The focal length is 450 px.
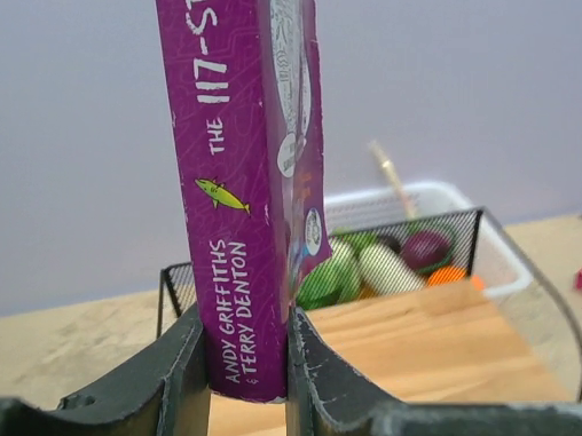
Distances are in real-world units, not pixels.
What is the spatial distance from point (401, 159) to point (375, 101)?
0.351 ft

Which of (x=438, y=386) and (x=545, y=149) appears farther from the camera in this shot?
(x=545, y=149)

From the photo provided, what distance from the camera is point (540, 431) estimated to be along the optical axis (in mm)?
32

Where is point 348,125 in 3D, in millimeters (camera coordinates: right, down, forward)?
(84, -135, 662)

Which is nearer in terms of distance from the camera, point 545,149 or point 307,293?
point 307,293

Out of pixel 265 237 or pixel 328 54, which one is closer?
pixel 265 237

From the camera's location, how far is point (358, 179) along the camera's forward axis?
0.711 m

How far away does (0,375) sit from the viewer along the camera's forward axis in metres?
0.605

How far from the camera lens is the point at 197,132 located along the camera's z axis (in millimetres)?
100

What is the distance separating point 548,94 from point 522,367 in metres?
0.489

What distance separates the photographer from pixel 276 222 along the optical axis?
0.106 metres

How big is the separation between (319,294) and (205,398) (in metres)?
0.438

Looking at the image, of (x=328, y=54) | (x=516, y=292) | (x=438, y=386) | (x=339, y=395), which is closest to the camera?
(x=339, y=395)

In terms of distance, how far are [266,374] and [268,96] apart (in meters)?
0.069

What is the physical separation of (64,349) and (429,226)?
58.4 centimetres

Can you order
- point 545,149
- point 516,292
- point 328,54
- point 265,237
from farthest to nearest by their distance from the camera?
point 545,149 > point 328,54 > point 516,292 > point 265,237

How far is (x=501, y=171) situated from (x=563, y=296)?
0.725 feet

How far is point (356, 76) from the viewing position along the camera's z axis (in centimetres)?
62.6

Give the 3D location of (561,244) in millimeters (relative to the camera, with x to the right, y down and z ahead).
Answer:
(441, 43, 735)

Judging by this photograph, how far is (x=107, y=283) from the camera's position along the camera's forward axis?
2.378 feet

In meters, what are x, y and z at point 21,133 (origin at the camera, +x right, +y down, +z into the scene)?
(-0.361, -0.113, 0.585)

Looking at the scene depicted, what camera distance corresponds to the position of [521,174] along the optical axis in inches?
29.60

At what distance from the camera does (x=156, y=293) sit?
72.4cm
